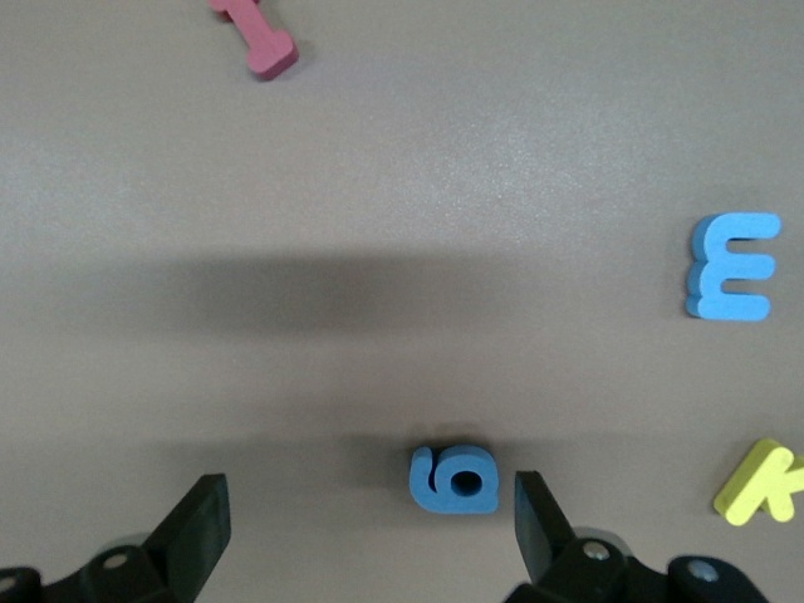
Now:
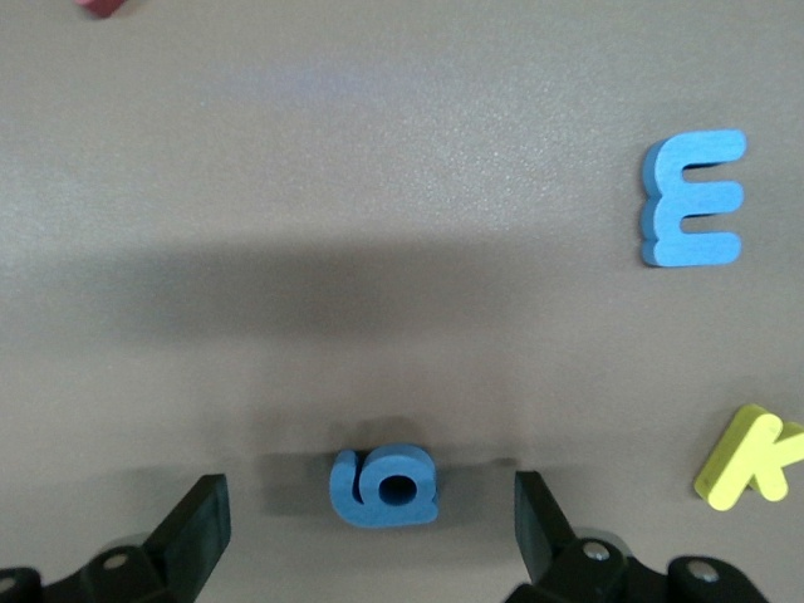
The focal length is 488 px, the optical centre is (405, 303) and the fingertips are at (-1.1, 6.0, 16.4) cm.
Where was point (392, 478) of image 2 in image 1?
[462, 473]
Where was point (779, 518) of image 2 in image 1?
[785, 537]
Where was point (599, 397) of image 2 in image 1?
[638, 419]
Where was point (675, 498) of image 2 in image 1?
[696, 512]
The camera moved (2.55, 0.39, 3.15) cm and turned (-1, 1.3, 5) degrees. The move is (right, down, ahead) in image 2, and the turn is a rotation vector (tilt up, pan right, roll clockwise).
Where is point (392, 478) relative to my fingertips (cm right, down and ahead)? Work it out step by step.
Same point in image 1: (462, 473)
Lens distortion: small
Without the rotation = (462, 473) rotated by (1, -1.3, -5) degrees = (465, 458)
Shift in x = 465 − 392 = 73 px
Pixels from centre = 465 − 405 = 60 px
Depth = (focal length × move right − pixels from centre × move ahead) / shift = (488 × 2.55 − 60 × 3.15) / 73 = (1244.4 − 189) / 73 = 1055.4 / 73 = 14.5 cm
Right of the camera = (x − centre x) × depth / focal length = (392 − 405) × 14.5 / 488 = -0.4 cm
Down from the camera = (y − centre y) × depth / focal length = (478 − 303) × 14.5 / 488 = 5.2 cm
Offset = (right, down, depth) − fingertips = (-0.4, 5.2, 14.5) − (-1.1, 6.0, 16.4) = (0.7, -0.8, -1.9) cm
Would the fingertips close on that exact spot? maybe
